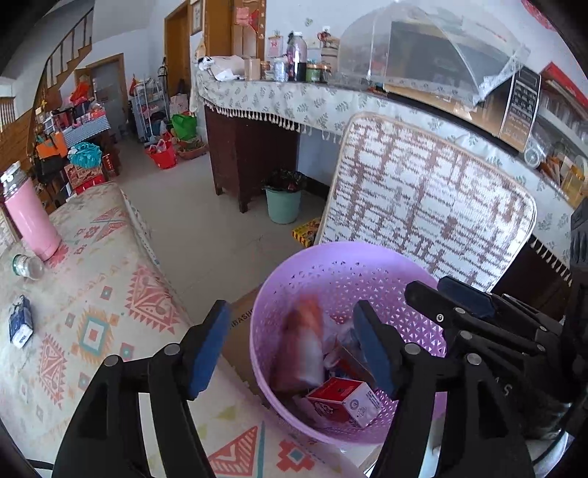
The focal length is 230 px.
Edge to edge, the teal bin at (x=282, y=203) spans 0.20 metres.
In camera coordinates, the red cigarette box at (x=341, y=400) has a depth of 0.21 metres.
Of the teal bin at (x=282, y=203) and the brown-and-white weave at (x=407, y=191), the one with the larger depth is the teal bin.
